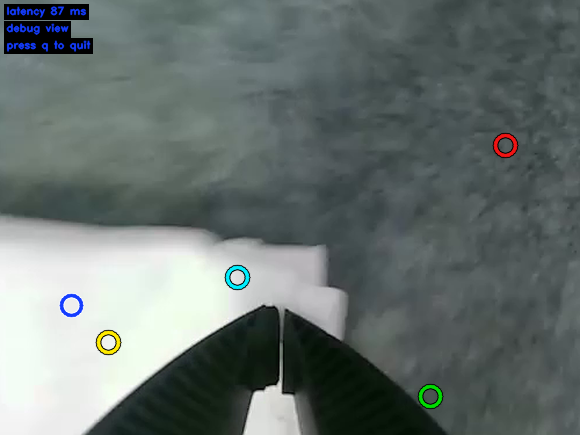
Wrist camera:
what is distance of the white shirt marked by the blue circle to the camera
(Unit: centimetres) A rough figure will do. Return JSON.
{"result_cm": 16}

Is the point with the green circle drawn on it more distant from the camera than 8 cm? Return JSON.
{"result": true}

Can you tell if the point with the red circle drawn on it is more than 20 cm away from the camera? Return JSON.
{"result": false}

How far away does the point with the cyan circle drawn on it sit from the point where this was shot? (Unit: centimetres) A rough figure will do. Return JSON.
{"result_cm": 15}

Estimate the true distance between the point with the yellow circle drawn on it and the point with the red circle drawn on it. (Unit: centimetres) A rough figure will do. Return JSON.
{"result_cm": 13}

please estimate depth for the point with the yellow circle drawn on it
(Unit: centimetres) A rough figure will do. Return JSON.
{"result_cm": 16}

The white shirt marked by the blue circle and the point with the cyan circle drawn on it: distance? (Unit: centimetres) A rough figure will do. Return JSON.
{"result_cm": 5}

